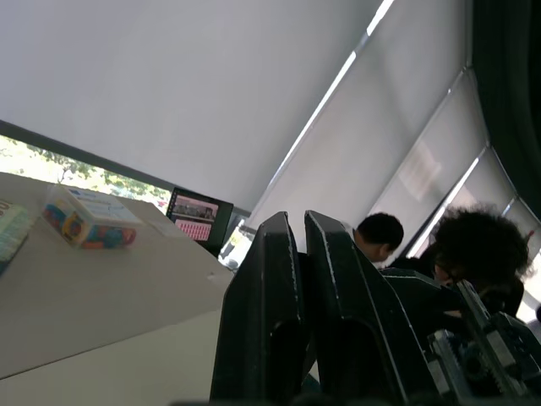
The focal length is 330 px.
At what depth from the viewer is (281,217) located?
0.275ft

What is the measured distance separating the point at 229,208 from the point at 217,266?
45.5 centimetres

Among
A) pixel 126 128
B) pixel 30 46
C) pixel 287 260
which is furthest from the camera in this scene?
pixel 126 128

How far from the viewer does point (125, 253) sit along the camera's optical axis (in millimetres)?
564

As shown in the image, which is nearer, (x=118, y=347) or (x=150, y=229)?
(x=118, y=347)

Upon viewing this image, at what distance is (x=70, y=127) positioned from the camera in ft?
2.411

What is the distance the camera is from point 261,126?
4.162ft

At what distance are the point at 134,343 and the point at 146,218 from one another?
1.428ft

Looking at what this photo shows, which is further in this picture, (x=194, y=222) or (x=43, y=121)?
(x=194, y=222)

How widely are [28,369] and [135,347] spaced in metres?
0.112

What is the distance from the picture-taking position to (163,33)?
0.828 metres

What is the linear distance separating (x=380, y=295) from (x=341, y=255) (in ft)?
0.037

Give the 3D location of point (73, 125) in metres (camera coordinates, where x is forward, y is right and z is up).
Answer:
(0.739, -0.441, 0.172)

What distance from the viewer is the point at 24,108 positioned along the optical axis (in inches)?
25.51

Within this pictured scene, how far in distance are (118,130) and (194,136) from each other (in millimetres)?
259

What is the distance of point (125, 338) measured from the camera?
37.7 cm

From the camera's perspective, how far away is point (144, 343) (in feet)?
1.275

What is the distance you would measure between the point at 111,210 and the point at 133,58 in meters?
0.448

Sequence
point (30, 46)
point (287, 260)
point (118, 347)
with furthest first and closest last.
point (30, 46)
point (118, 347)
point (287, 260)

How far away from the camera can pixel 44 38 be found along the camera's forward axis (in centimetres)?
63.9

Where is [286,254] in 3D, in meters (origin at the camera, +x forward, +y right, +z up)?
(0.067, 0.003, -0.010)

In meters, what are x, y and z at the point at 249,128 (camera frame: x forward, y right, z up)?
(1.227, -0.076, 0.274)

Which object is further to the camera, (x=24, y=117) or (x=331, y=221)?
(x=24, y=117)
